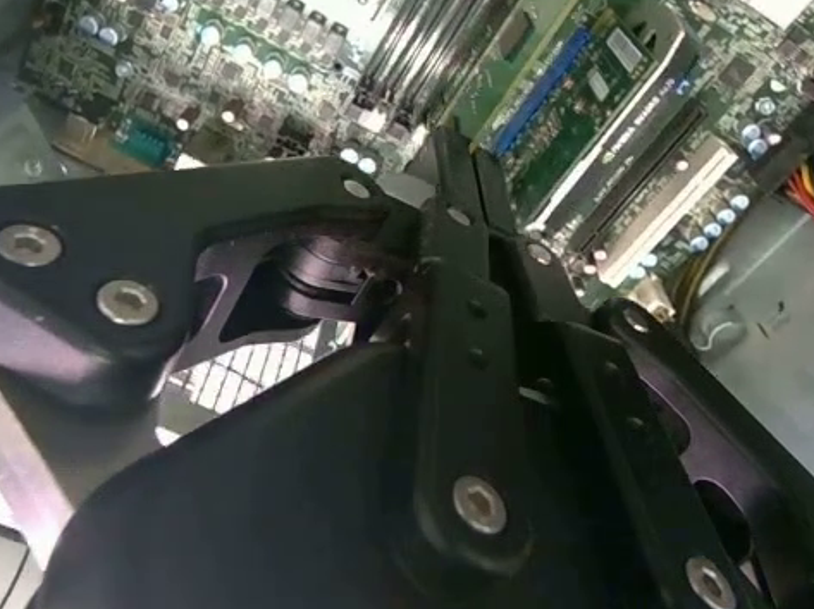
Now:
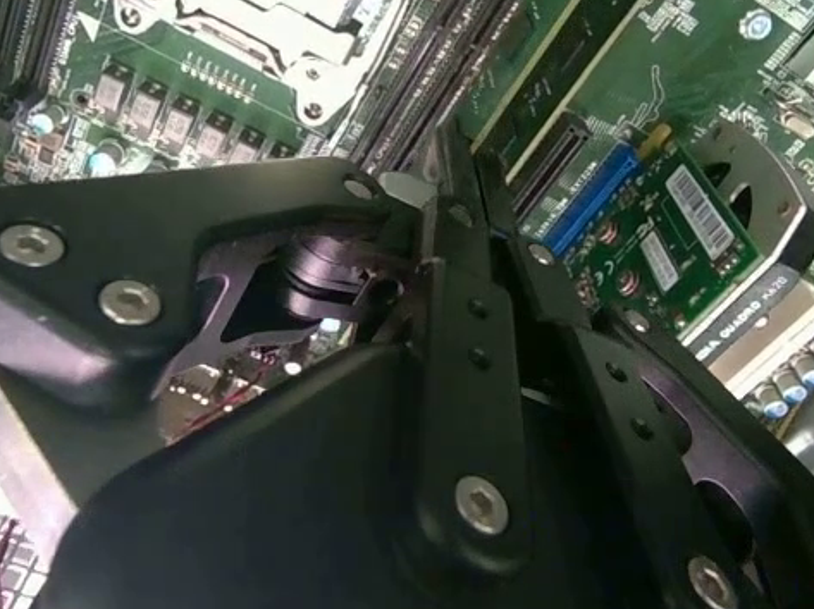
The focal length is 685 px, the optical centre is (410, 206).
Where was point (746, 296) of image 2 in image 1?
[648, 94]
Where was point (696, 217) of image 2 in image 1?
[622, 55]
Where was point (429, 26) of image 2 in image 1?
out of view
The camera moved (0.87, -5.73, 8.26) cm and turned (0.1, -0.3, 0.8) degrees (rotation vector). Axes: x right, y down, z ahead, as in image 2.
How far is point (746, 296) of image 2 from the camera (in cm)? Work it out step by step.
In image 1: (648, 94)
Lens distortion: small
Without the rotation = (648, 94) rotated by (-0.1, 0.3, -0.8) degrees = (650, 92)
Shift in y = 92 − 296 = -204 px
Pixels from centre = 92 − 206 = -114 px
Depth = (focal length × move down − pixels from centre × move ahead) / shift = (685 × (-5.73) − (-114) × 8.26) / (-204) = (-3925.05 − (-941.64)) / (-204) = -2983.41 / (-204) = 14.6 cm
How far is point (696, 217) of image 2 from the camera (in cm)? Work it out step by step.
In image 1: (622, 55)
Lens distortion: small
Without the rotation = (622, 55) rotated by (-0.1, 0.3, -0.8) degrees = (624, 53)
Shift in y = 53 − 217 = -164 px
Pixels from centre = 53 − 206 = -153 px
Depth = (focal length × move down − pixels from centre × move ahead) / shift = (685 × (-5.73) − (-153) × 8.26) / (-164) = (-3925.05 − (-1263.78)) / (-164) = -2661.27 / (-164) = 16.2 cm
